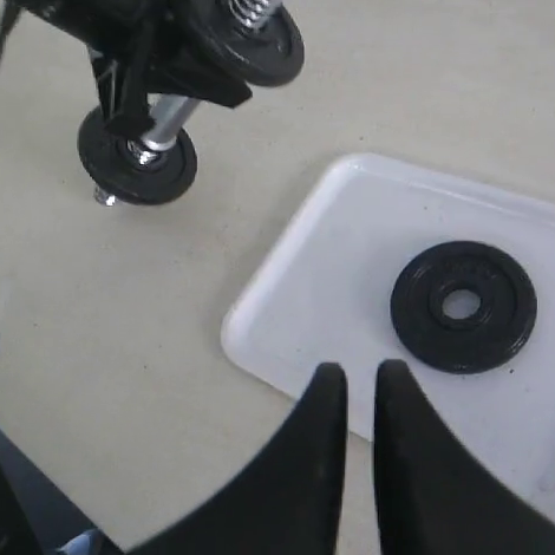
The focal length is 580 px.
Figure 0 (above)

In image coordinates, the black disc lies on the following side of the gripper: right.
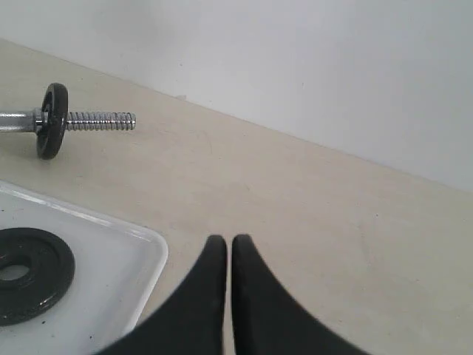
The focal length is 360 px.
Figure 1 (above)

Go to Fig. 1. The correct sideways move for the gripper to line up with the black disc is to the left.
